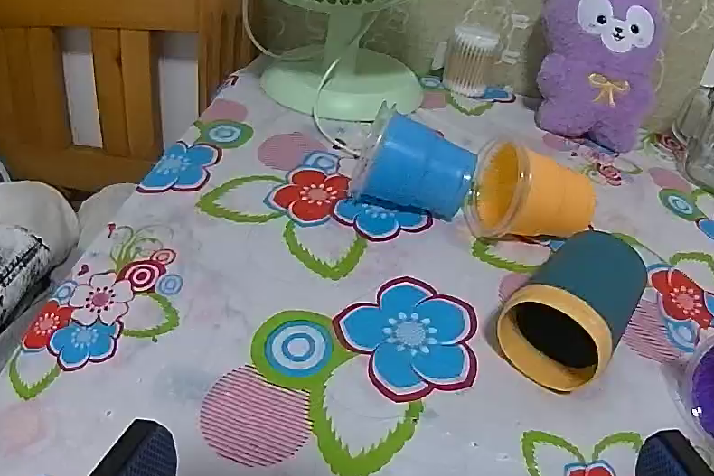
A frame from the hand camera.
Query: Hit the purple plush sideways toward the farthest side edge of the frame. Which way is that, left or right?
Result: Left.
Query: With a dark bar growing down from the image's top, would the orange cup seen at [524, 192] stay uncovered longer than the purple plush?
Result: Yes.
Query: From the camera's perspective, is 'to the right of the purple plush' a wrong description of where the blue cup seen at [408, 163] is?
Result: Yes.
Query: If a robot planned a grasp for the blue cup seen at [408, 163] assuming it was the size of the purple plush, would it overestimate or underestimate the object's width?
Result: Overestimate.
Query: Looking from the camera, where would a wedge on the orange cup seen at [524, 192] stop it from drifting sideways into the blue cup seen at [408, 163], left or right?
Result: Left.
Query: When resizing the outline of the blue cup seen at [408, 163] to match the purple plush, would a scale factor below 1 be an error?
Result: Yes.
